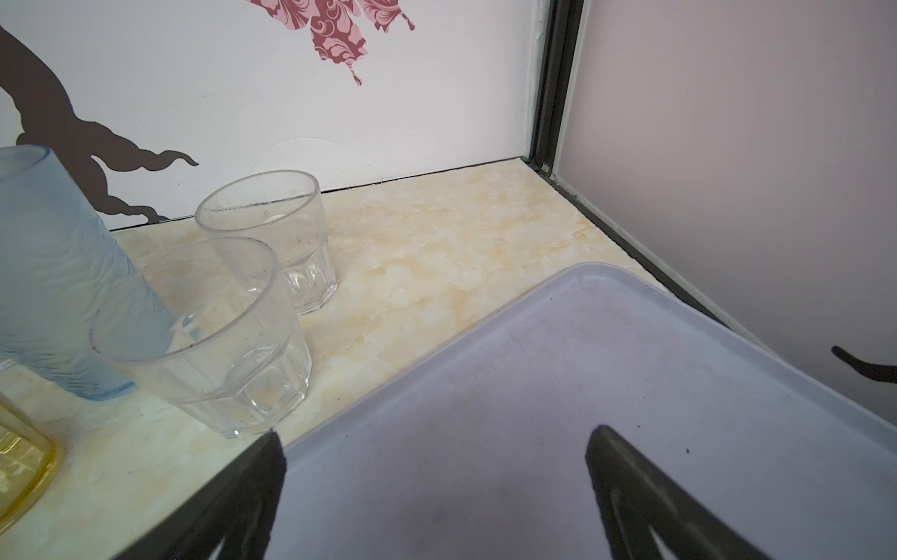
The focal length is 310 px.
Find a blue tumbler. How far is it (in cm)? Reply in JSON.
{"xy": [63, 261], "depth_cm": 17.0}
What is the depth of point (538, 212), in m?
0.353
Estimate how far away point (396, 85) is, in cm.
42.1
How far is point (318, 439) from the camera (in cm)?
18.2
